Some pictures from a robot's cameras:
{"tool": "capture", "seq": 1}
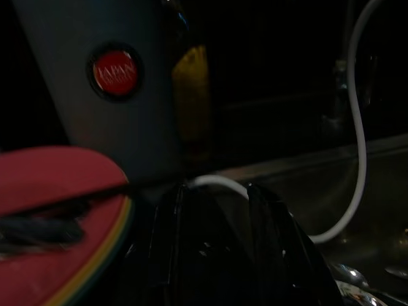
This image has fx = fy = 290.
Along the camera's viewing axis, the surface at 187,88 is 17 in out.
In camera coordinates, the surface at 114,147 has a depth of 11 in.
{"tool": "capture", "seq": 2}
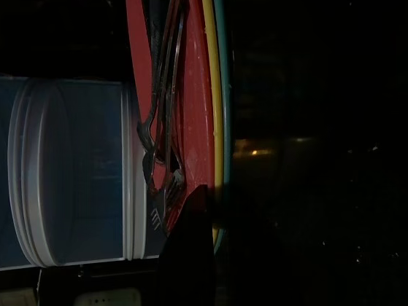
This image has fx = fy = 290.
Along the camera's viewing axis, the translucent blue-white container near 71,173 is 13 in out.
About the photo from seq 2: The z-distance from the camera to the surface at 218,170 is 3 in.
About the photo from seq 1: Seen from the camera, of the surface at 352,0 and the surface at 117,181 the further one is the surface at 352,0.
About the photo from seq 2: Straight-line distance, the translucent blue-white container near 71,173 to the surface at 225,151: 11 in.
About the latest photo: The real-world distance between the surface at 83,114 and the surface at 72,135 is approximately 1 in.
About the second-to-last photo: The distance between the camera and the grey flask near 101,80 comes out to 10 in.
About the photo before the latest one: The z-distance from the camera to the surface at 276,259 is 3 in.
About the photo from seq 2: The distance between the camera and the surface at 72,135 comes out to 13 in.
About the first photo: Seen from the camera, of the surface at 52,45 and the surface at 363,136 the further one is the surface at 363,136.
